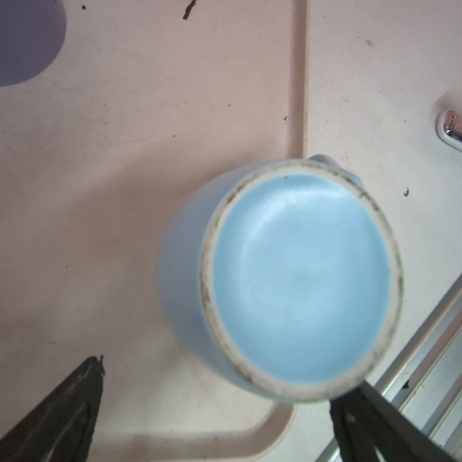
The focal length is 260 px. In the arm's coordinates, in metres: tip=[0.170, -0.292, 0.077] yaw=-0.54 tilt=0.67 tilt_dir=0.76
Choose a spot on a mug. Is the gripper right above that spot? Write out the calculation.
Mug: pixel (281, 272)
Going straight down, the gripper lands at: (187, 335)
Gap right in the image ≈ 0.009 m
Gap up in the image ≈ 0.035 m
Image right, in the arm's axes = (cos(yaw), sin(yaw)) = (cos(-0.54), sin(-0.54)) = (0.858, -0.514)
Image up, in the arm's axes = (-sin(yaw), cos(yaw)) = (0.514, 0.858)
Move = gap right · image right + gap up · image up = 0.009 · (0.858, -0.514) + 0.035 · (0.514, 0.858) = (0.026, 0.025) m
Target = tip + move = (0.170, -0.292) + (0.026, 0.025) = (0.196, -0.267) m
Distance to move = √(0.026² + 0.025²) = 0.036 m
Lined up (within 0.02 m)? 0.036 ≥ 0.02, so no
